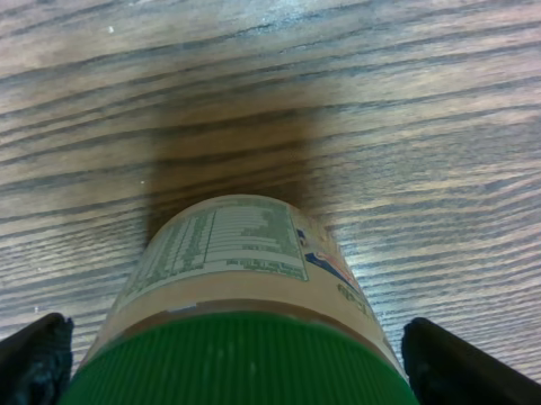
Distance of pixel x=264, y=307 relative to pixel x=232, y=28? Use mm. The distance is about 76 mm.
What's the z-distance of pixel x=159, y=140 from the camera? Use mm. Maybe 107 mm.
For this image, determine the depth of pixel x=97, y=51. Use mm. Maybe 98 mm.
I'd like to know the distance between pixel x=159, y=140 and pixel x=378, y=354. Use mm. Close to 81 mm.
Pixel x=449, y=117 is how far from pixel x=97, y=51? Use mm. Best guess: 103 mm.
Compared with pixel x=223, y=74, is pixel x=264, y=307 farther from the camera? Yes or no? No
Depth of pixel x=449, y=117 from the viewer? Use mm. Pixel x=449, y=117 sits about 112 mm away.
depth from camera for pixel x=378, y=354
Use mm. I'd say 64 mm.
